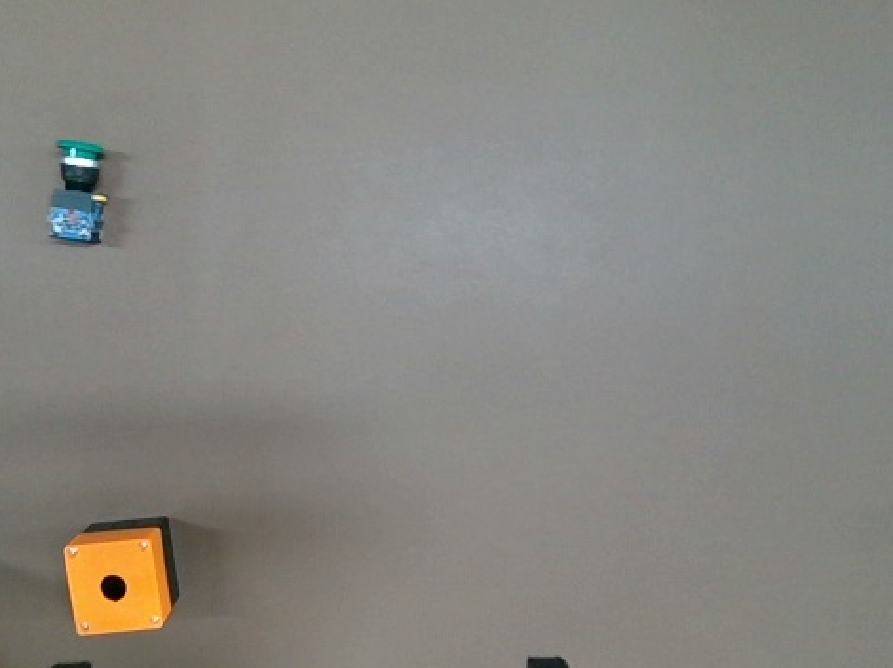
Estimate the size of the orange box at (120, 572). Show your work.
Physical size ≈ 9.0 cm
Edges: (116, 523), (126, 631)
Size in the image = √((126 - 116)² + (631 - 523)²) = 108 px
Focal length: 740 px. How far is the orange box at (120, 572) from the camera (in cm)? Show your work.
Depth = focal length × physical size / size in the image = 740 × 9.0 / 108 = 61.7 cm
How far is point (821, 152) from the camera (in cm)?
61.8
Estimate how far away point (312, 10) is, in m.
0.598
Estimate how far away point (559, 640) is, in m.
0.679
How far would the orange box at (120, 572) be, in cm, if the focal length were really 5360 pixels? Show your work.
Depth = focal length × physical size / size in the image = 5360 × 9.0 / 108 = 446.7 cm
